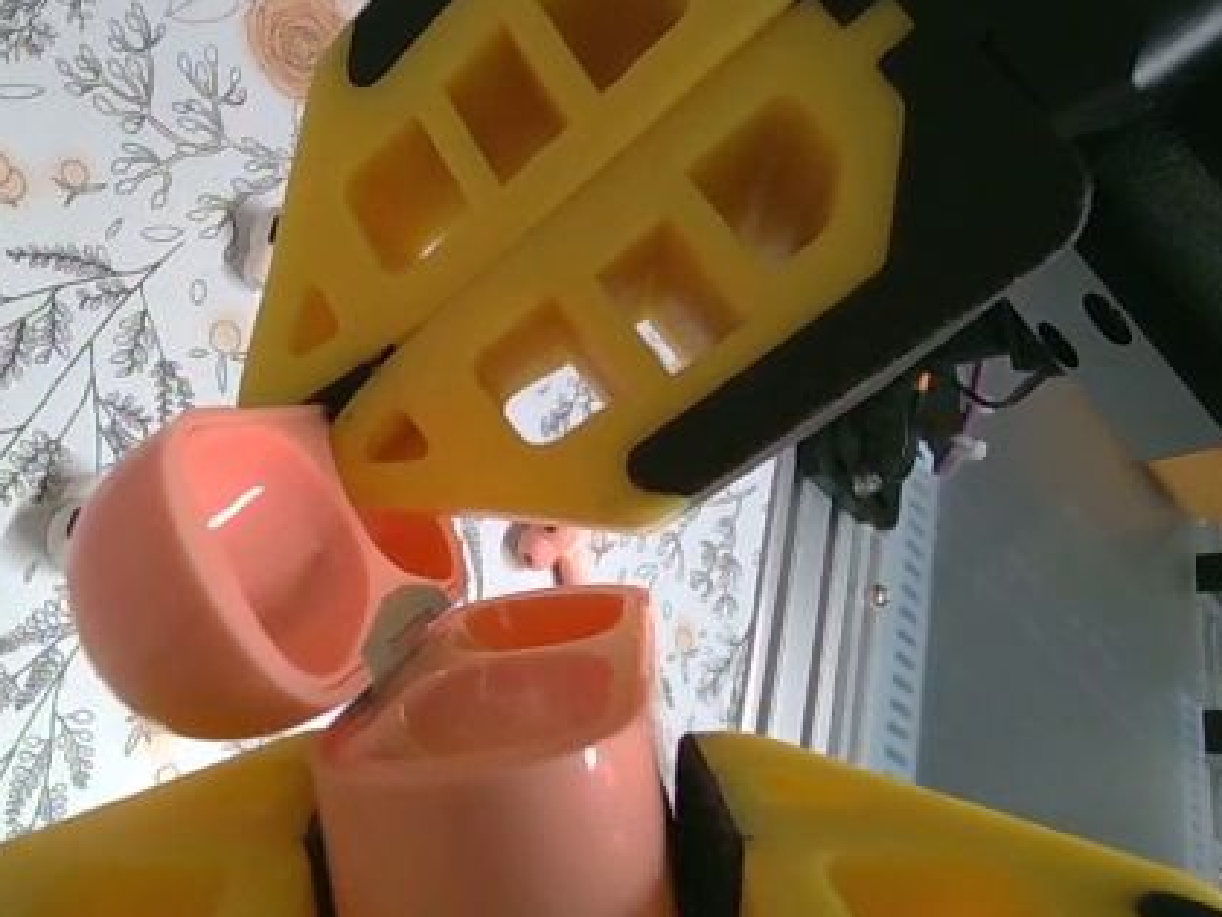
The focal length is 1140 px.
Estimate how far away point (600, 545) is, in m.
0.383
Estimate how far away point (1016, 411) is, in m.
0.655
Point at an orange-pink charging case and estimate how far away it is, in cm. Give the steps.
Pixel: (498, 892)
Edge pixels: (324, 848), (664, 821)
Apparent size = √((664 - 324)² + (848 - 821)²) = 341 px
Actual size ≈ 2.0 cm
Depth = focal length · actual size / apparent size = 1140 · 2.0 / 341 = 6.7 cm
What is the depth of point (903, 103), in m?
0.081
